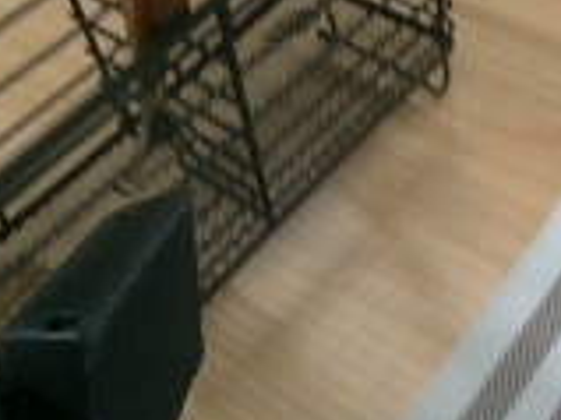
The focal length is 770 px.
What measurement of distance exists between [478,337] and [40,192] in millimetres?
176

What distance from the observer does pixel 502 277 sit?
10.35 inches

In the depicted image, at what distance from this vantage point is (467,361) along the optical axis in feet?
0.808

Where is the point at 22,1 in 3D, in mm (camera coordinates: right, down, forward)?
(-132, -107, 408)

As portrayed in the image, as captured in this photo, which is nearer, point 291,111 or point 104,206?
point 104,206

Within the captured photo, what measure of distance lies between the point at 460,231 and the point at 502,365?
5.5 centimetres

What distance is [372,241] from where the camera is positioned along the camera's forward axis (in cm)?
28.1

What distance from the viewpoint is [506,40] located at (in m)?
0.335

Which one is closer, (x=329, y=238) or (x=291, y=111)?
(x=329, y=238)

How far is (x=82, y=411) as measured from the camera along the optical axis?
7.2cm

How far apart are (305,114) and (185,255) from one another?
0.231m

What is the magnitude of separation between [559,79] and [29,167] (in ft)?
0.772

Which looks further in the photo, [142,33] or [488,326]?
[488,326]

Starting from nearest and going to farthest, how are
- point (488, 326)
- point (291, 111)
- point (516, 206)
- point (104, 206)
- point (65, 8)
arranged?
point (488, 326) → point (516, 206) → point (104, 206) → point (291, 111) → point (65, 8)

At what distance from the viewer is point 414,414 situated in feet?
0.782

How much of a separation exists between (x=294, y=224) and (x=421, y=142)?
0.063 metres

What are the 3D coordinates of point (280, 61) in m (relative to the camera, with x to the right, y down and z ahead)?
(0.001, -0.067, 0.348)

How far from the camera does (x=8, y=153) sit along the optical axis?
0.339 metres

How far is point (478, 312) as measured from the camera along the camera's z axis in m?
0.256

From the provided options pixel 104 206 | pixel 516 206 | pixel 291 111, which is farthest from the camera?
pixel 291 111

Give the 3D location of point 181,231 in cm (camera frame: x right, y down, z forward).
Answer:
(-1.2, 0.3, 9.6)

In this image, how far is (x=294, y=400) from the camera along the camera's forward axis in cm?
24.8

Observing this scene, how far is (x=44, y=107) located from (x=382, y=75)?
149 mm
